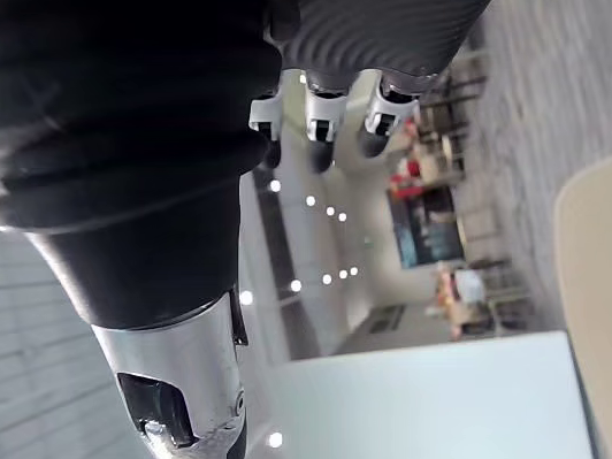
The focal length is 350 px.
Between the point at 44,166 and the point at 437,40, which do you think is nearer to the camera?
the point at 44,166

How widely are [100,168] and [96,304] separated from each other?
27 mm

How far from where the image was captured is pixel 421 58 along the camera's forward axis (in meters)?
0.12

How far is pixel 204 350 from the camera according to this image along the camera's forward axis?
72 millimetres

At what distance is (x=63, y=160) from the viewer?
51mm

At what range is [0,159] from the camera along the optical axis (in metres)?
0.05

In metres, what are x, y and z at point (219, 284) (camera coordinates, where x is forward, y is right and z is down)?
(0.071, -0.018, 0.011)

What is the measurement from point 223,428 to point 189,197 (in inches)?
2.25

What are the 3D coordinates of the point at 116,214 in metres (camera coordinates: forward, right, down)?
(0.055, -0.031, -0.002)

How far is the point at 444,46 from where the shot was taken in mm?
110

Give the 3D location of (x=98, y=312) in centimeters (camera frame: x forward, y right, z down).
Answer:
(6.3, -4.0, 1.6)

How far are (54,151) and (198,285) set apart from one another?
0.107 feet

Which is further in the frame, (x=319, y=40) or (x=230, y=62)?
(x=319, y=40)

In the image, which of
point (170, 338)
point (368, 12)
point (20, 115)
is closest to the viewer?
point (20, 115)

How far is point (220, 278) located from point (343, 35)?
0.08 metres

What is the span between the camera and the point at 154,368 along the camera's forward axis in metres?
0.07

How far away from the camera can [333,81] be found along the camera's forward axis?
129 millimetres

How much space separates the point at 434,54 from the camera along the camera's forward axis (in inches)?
4.48

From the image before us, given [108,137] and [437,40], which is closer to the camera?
[108,137]

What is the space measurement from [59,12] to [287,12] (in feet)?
0.15

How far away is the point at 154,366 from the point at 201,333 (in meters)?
0.01

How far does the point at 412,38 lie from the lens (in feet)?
0.35

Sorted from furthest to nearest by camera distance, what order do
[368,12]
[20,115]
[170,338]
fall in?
[368,12], [170,338], [20,115]
